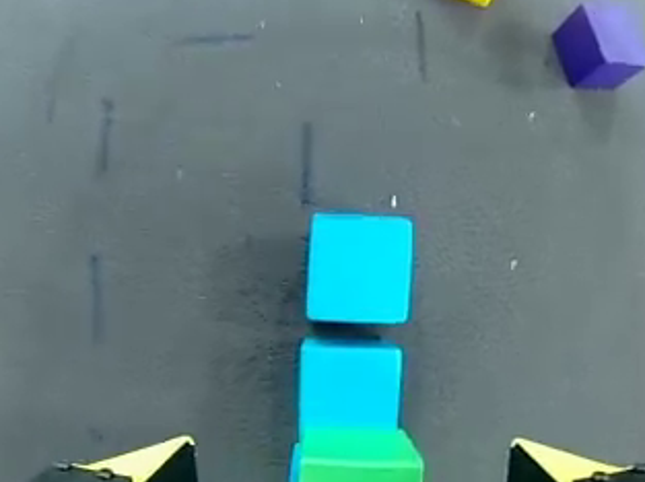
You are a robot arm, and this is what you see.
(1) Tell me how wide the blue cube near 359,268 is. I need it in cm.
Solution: 3.0 centimetres wide.
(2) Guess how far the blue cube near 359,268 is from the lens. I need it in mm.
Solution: Its depth is about 127 millimetres.
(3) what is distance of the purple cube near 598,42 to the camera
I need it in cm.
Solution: Maybe 13.5 centimetres.
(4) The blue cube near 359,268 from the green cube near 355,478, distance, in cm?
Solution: Roughly 5.9 centimetres.
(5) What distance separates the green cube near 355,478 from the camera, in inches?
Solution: Roughly 3.8 inches from the viewpoint.
